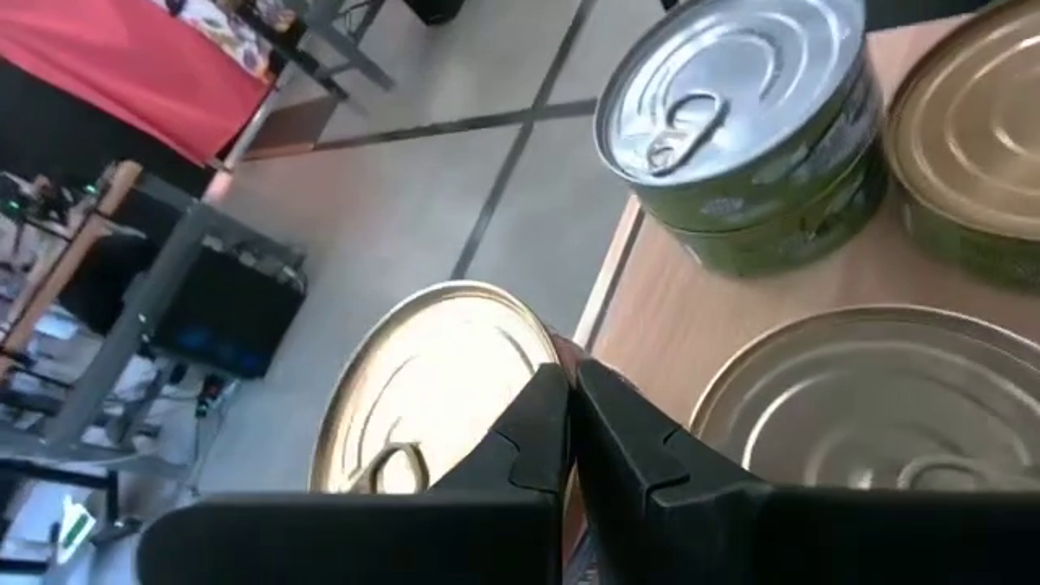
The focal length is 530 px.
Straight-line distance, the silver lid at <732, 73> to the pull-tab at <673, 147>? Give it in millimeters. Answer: about 29 mm
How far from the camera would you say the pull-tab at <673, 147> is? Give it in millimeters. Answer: about 165 mm
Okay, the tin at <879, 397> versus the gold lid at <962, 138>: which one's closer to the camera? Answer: the tin
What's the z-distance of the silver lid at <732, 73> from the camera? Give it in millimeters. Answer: about 163 mm
